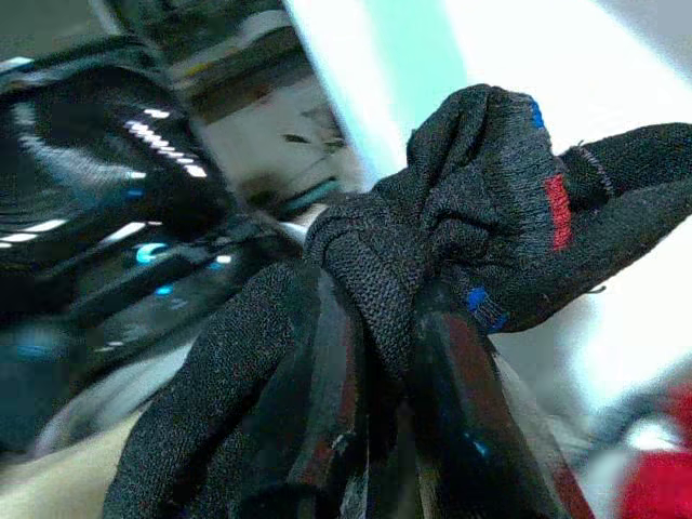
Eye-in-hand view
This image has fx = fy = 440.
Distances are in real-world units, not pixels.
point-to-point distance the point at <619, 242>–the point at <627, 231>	0.003 m
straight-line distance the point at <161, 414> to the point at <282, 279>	0.040 m
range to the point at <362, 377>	0.068 m
